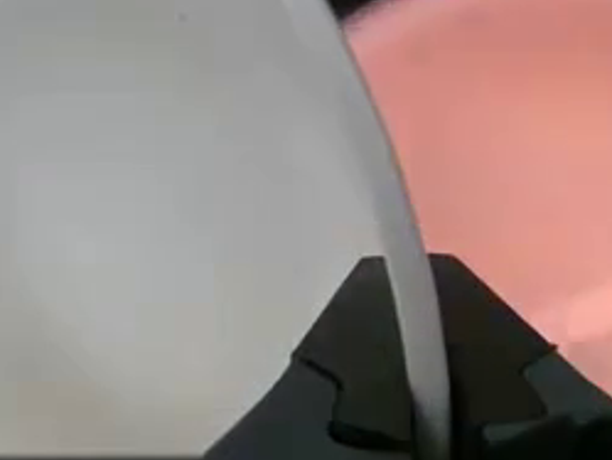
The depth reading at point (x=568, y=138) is 22.0 cm.
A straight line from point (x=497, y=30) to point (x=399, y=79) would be 3.2 cm long.
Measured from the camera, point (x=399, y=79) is 23.4 cm away.
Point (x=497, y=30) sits 21.7 cm from the camera.
